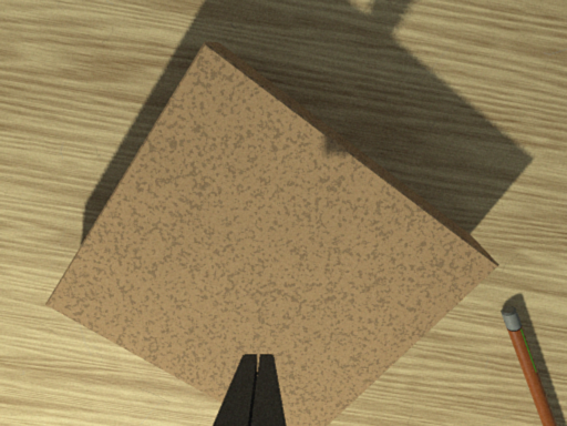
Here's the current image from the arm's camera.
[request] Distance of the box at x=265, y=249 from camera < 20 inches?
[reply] Yes.
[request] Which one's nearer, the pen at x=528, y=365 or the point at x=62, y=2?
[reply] I'd say the point at x=62, y=2.
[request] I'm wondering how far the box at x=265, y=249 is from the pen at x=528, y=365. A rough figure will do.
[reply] About 6 inches, straight-line.
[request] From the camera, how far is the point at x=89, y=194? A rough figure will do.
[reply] That's 8 inches.
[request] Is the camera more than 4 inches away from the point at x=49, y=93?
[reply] Yes.
